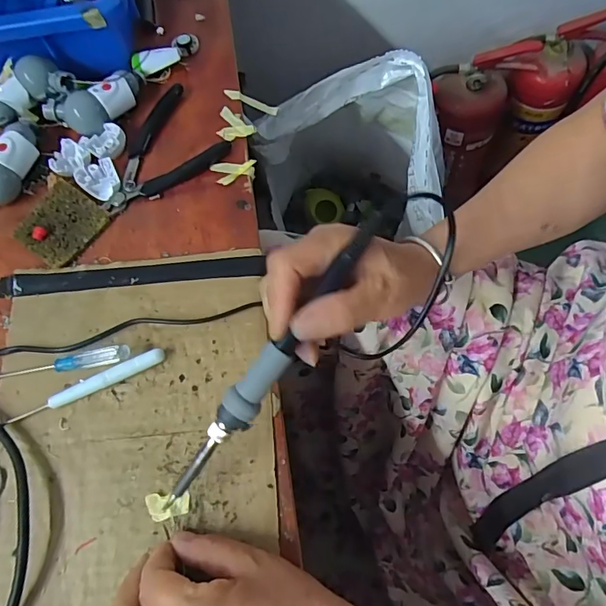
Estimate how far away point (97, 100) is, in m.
0.390
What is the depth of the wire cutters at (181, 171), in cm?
39.7
